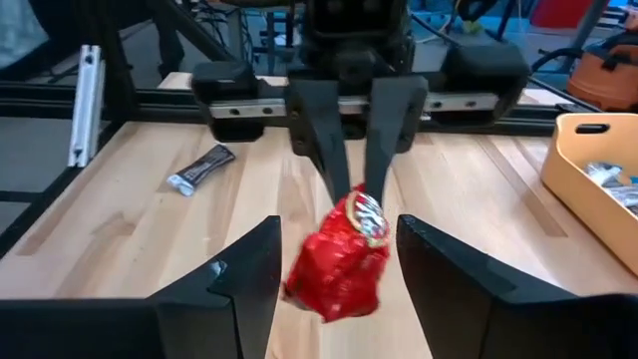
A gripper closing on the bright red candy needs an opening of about 1.0 inches.
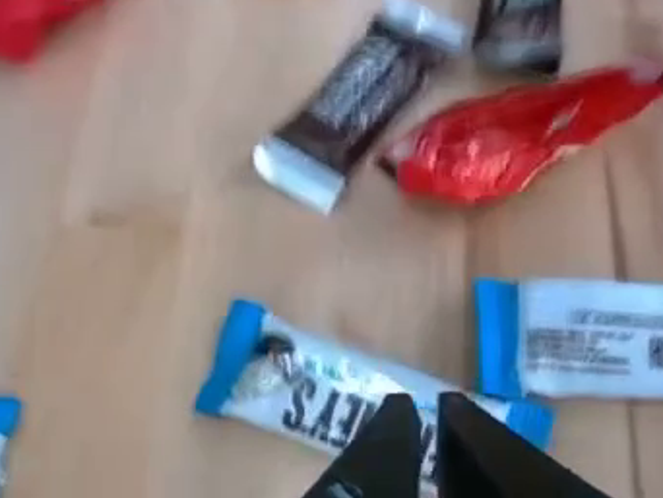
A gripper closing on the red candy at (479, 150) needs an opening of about 0.9 inches.
